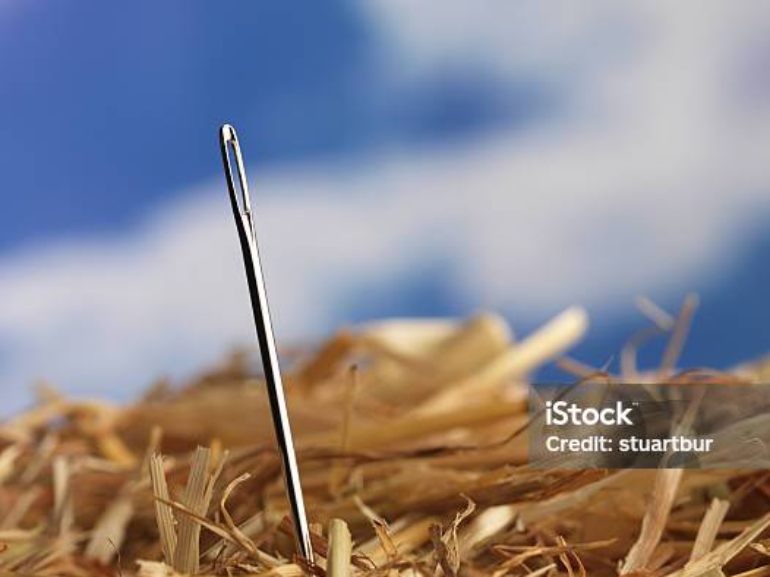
Prompt: What distance separates the silver needle at <265, 333> from the camera (m)? Roughly is fine.
Response: 0.19 metres.

